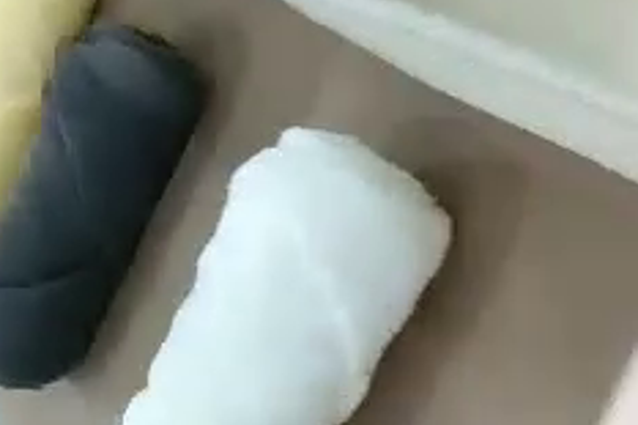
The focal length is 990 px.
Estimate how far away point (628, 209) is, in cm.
32.6
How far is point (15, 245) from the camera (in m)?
0.521
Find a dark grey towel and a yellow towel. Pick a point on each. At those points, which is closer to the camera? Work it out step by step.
Dark grey towel: pixel (127, 97), depth ≈ 49.2 cm
Yellow towel: pixel (28, 1), depth ≈ 59.9 cm
Compare the depths: 49.2 < 59.9
Closer: dark grey towel
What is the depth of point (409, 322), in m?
0.393
